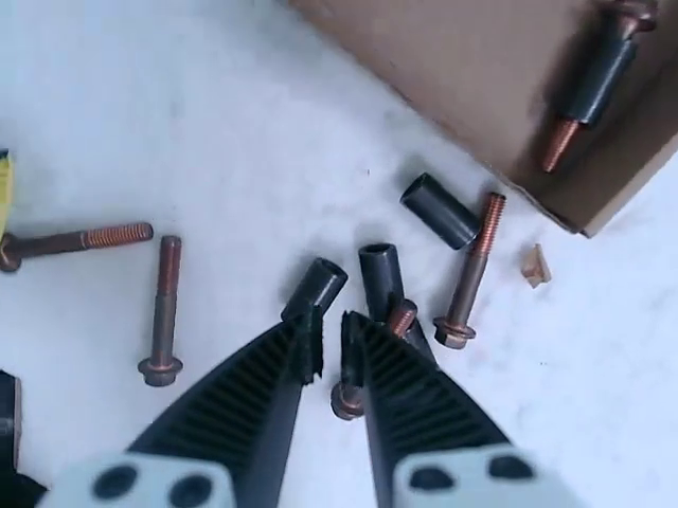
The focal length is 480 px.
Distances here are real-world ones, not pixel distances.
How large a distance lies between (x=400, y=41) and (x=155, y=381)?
0.201 m

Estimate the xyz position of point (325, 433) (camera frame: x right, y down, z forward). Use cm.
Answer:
(-1.2, 9.8, 26.2)

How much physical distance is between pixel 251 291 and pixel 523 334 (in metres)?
0.141

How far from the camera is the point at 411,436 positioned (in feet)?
0.281

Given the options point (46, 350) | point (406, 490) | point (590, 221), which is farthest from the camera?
point (46, 350)

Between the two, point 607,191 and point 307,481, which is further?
point 307,481

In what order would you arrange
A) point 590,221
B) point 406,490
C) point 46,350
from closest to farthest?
point 406,490
point 590,221
point 46,350

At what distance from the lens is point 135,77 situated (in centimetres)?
21.5

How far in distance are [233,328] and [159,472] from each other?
0.173 metres

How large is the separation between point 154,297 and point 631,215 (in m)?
0.238

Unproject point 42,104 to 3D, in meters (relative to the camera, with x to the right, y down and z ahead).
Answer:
(-0.138, -0.068, 0.217)

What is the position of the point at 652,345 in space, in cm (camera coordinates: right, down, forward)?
(15.9, 4.7, 24.9)

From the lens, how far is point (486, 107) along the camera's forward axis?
21.2 cm

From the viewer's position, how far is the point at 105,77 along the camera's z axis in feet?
0.705

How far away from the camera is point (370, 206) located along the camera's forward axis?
0.752ft

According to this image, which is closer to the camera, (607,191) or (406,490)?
(406,490)

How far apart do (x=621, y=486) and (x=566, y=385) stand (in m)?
0.081

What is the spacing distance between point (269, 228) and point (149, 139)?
0.223ft

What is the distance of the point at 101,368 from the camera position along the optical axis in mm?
248

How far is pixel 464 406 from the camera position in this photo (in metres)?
0.093

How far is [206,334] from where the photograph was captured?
0.802 ft

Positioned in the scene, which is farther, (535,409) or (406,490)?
(535,409)

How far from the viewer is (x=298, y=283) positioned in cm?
23.8
